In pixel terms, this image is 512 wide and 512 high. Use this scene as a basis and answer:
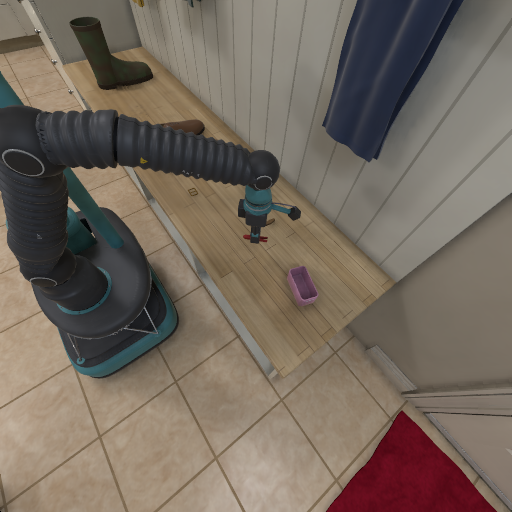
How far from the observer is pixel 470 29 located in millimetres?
384

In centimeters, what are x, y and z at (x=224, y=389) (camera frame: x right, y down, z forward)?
(-13.0, 55.0, 104.3)

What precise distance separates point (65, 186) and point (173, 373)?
0.851m

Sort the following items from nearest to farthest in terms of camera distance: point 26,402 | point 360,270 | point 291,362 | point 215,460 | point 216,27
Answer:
point 291,362 → point 360,270 → point 216,27 → point 215,460 → point 26,402

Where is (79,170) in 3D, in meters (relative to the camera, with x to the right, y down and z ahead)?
(-1.138, -0.551, 1.633)

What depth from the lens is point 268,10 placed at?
0.657 meters

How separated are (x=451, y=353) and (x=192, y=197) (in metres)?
0.963

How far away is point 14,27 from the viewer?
2.238 m

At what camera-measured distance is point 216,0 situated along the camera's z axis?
2.603ft

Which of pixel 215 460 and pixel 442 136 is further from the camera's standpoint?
pixel 215 460

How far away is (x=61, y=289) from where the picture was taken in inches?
28.08

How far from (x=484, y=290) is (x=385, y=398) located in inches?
27.51

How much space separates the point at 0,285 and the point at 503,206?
187.0 cm

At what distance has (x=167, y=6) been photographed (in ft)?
3.416

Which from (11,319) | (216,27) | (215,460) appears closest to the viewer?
(216,27)

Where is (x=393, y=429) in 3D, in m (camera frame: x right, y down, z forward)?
(0.538, 0.679, 0.991)

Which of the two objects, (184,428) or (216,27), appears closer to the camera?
(216,27)

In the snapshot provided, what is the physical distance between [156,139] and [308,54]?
0.478 m

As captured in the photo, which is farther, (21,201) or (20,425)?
(20,425)

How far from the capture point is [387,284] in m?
0.767

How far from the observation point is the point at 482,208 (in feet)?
1.603

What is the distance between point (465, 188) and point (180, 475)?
1.208 m

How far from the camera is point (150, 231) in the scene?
1.420 m
